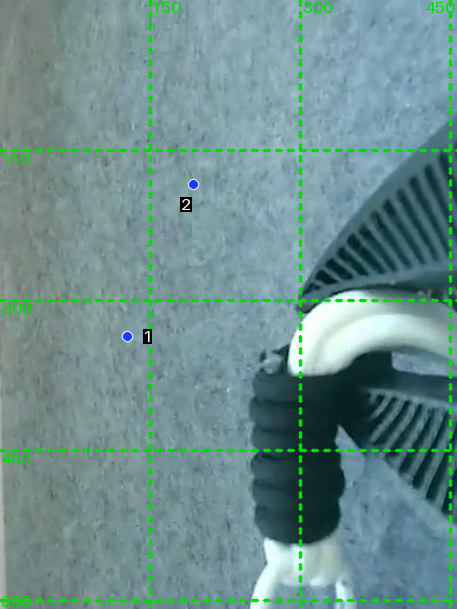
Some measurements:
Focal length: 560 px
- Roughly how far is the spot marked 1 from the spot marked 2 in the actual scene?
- About 4.8 inches
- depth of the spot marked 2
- About 14.1 inches
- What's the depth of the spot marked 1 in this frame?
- About 15.9 inches
